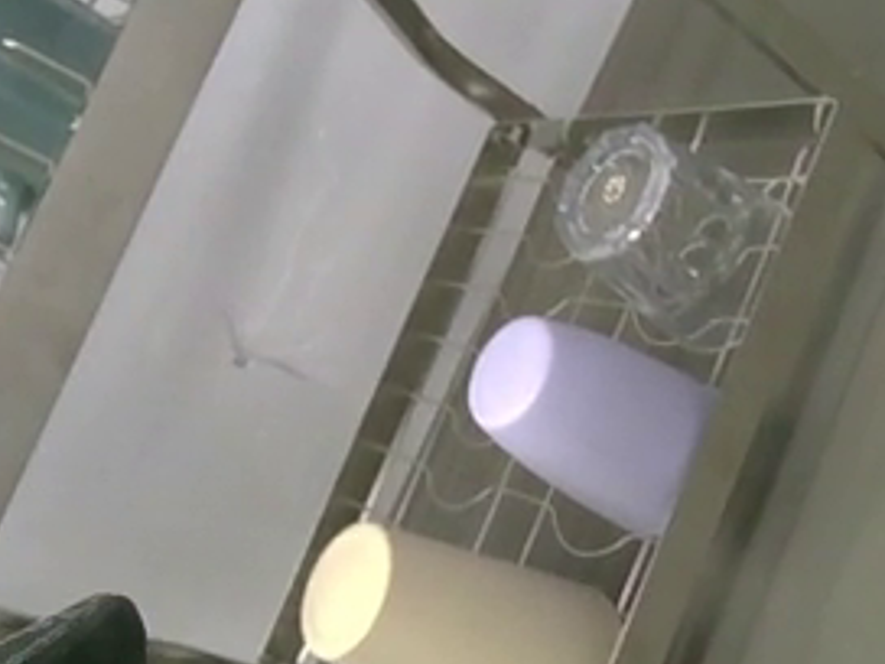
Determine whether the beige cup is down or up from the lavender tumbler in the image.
down

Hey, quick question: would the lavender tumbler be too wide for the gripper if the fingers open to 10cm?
no

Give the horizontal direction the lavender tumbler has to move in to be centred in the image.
left

